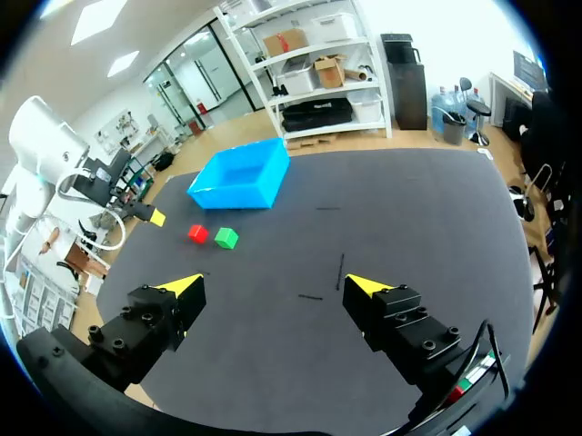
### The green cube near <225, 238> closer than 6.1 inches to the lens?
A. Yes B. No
B. No

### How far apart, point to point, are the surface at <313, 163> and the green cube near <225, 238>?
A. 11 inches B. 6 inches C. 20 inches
A. 11 inches

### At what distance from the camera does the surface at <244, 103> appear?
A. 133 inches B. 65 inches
A. 133 inches

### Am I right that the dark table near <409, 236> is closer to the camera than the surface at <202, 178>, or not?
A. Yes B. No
A. Yes

